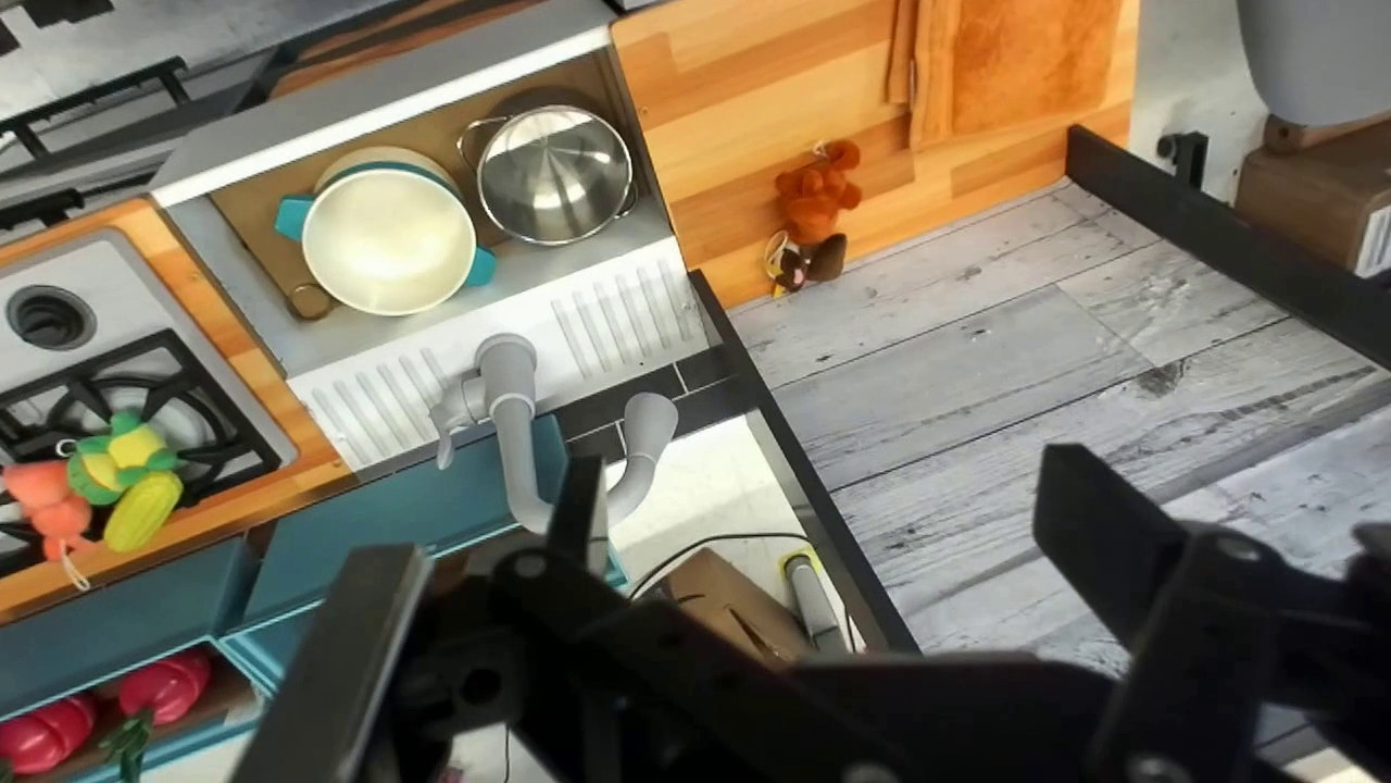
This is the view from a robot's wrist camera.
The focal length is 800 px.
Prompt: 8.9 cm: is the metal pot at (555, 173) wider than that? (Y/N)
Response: Y.

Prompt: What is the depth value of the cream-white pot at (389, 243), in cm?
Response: About 65.9 cm.

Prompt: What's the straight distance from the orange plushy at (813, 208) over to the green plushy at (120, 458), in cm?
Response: About 54.8 cm.

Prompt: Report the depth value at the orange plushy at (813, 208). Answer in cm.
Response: About 61.7 cm.

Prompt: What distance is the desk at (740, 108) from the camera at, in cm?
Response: About 58.0 cm.

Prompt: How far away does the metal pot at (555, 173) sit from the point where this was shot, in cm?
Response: About 64.0 cm.

